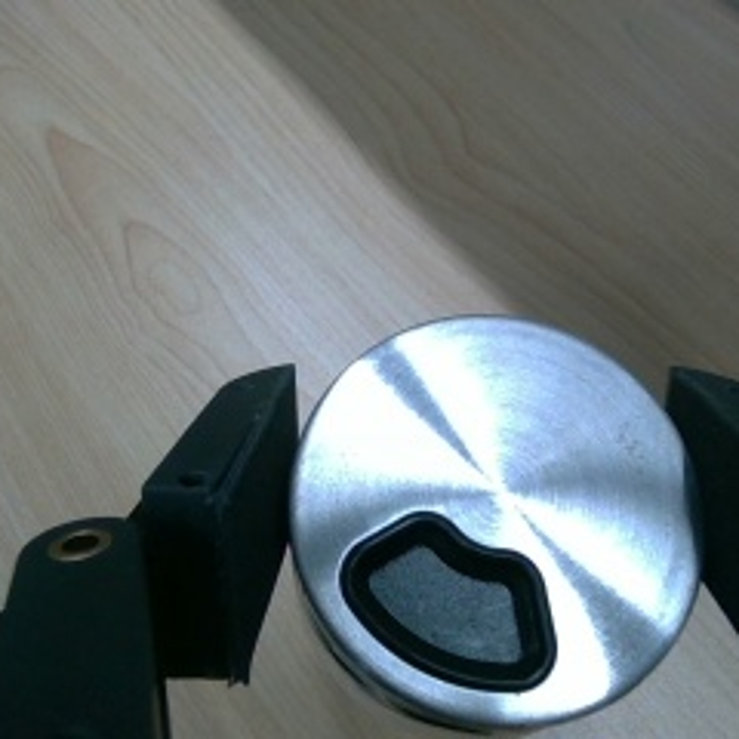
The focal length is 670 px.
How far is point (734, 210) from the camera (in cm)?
35.4
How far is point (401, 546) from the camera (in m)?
0.08
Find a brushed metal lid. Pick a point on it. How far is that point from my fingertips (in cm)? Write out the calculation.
Where the fingertips would meet: at (473, 408), depth ≈ 11.2 cm
Brushed metal lid: at (497, 537), depth ≈ 8.4 cm
Ahead = object depth − fingertip depth = 8.4 − 11.2 = -2.8 cm
Right of the fingertips ≈ 0.1 cm
Down from the fingertips ≈ 1.5 cm
Straight-line distance = √(ahead² + right² + down²) = √((-2.8)² + 0.1² + 1.5²) = 3.2 cm
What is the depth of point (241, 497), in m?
0.07
